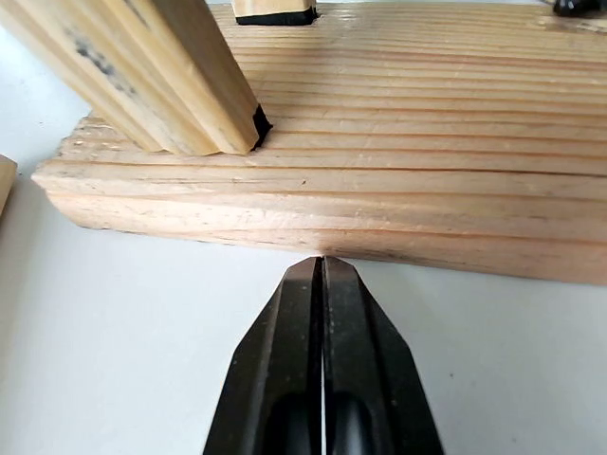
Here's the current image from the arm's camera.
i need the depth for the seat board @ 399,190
8.4 cm.
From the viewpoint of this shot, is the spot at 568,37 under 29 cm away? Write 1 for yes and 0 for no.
1
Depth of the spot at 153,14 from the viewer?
6.7 cm.
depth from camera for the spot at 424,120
9.9 cm.
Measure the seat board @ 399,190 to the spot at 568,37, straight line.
12.8 cm.
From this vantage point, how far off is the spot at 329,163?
9.2 cm.
